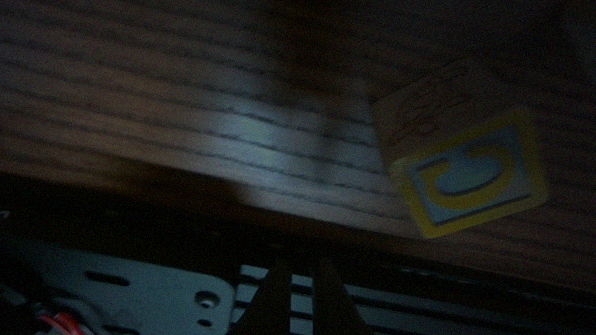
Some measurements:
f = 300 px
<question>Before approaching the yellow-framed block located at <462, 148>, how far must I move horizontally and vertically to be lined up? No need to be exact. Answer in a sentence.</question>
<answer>Lining the jaws up with the yellow-framed block located at <462, 148> requires a translation of 3 cm right and 5 cm up.</answer>
